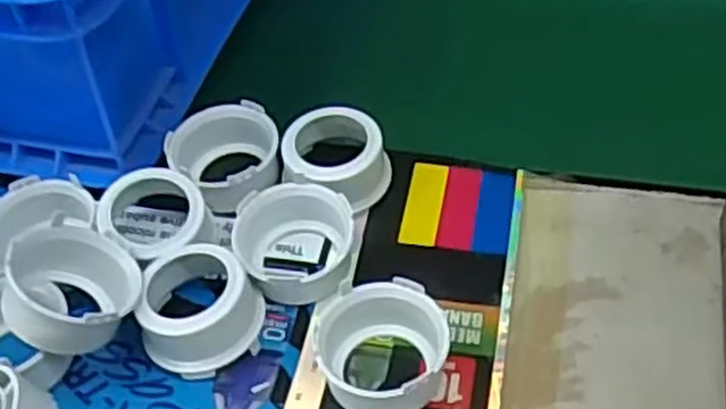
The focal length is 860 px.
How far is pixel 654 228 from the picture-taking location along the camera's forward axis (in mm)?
400

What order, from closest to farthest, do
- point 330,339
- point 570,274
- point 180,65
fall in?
point 330,339 < point 570,274 < point 180,65

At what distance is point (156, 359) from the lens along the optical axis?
0.368 metres

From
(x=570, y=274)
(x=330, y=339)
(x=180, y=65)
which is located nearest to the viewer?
(x=330, y=339)

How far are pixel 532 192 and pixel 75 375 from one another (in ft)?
0.743

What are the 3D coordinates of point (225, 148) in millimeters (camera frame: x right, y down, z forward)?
(-70, -29, 438)

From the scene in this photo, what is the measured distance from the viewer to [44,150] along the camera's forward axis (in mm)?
436

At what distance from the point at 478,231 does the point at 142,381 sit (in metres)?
0.166

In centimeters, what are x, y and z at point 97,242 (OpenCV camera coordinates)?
(-11.4, 1.6, 36.9)

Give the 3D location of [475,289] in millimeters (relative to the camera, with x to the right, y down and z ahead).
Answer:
(51, 38, 384)

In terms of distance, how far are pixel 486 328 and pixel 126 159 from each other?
196 millimetres

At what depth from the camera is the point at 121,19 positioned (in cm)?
40.4

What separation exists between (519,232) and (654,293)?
66 mm

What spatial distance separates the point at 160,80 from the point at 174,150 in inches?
2.17

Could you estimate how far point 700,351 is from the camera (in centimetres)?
35.8

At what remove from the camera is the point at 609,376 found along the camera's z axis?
353mm

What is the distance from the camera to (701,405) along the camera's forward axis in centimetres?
34.0

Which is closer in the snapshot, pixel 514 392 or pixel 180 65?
pixel 514 392

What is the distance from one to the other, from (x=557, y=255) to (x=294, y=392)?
135 millimetres

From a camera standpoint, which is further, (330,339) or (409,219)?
(409,219)

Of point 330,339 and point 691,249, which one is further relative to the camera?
point 691,249

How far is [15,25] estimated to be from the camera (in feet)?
1.194

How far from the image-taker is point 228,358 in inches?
14.38
